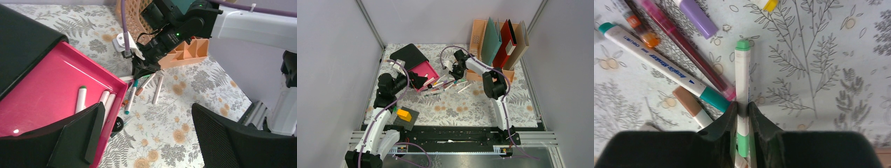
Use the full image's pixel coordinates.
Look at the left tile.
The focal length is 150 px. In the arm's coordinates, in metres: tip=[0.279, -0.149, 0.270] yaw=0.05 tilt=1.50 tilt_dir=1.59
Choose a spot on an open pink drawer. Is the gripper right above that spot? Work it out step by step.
Open pink drawer: at (45, 87)
Spot straight below the gripper: (101, 153)
Gap right in the image ~ -0.124 m
Gap up in the image ~ 0.064 m
Image right, in the arm's axes = (cos(yaw), sin(yaw)) = (cos(0.05), sin(0.05)) = (0.999, 0.050)
Image up, in the arm's axes = (-sin(yaw), cos(yaw)) = (-0.050, 0.999)
Move = gap right * image right + gap up * image up = -0.124 * (0.999, 0.050) + 0.064 * (-0.050, 0.999) = (-0.127, 0.058) m
Goal = tip + move = (0.279, -0.149) + (-0.127, 0.058) = (0.152, -0.091) m
Distance to move = sqrt((-0.127)**2 + 0.058**2) = 0.140 m
Lined up (within 0.02 m)? 0.140 >= 0.02, so no
